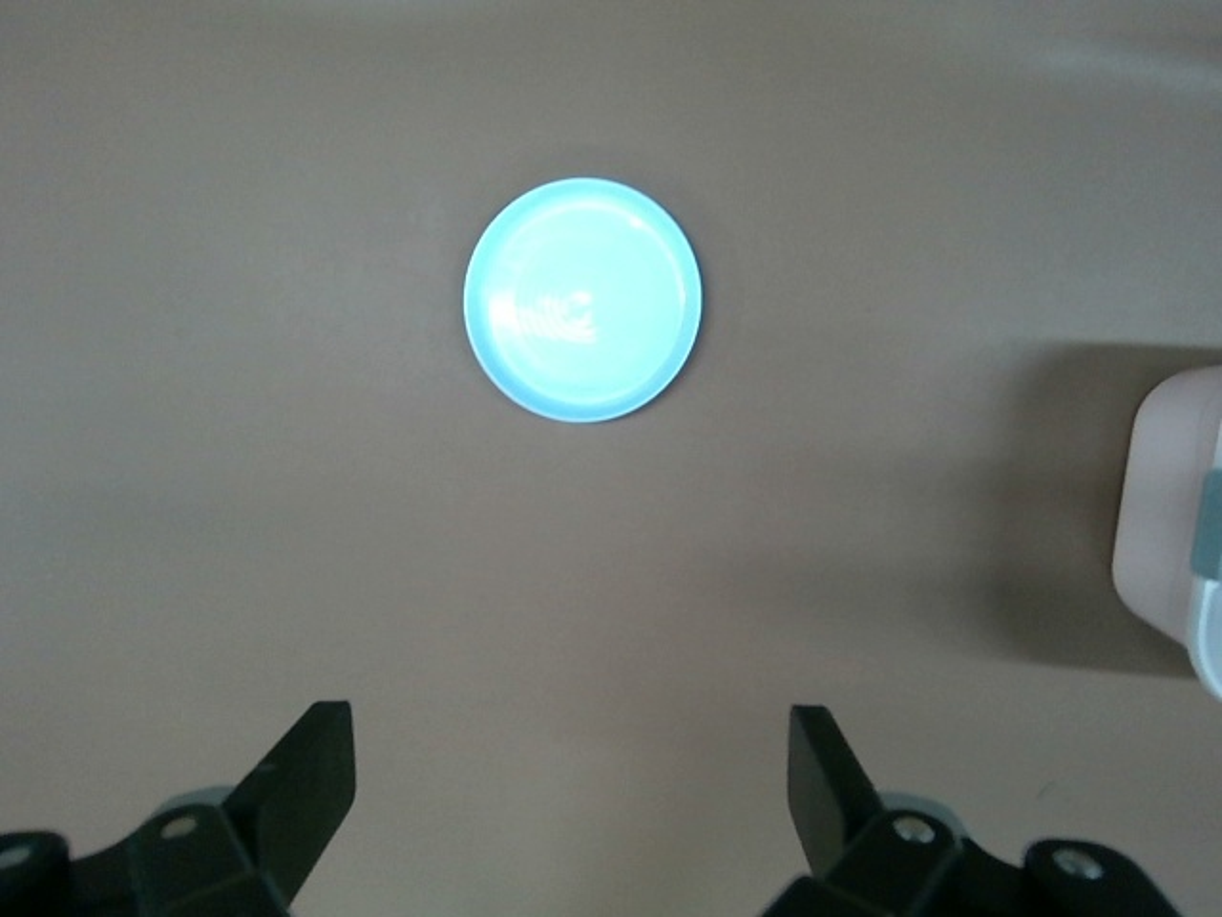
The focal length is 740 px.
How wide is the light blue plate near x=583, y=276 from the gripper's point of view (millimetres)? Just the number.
183

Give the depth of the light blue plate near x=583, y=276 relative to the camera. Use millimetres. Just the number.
581

